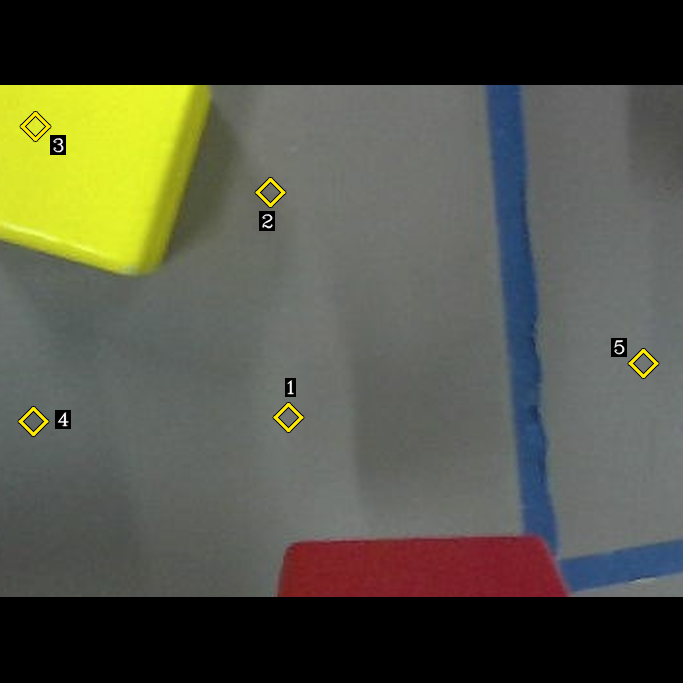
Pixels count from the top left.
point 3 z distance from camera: 183 millimetres
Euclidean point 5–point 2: 114 millimetres
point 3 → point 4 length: 85 millimetres
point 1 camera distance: 242 millimetres
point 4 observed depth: 235 millimetres
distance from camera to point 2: 237 millimetres
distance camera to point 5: 252 millimetres
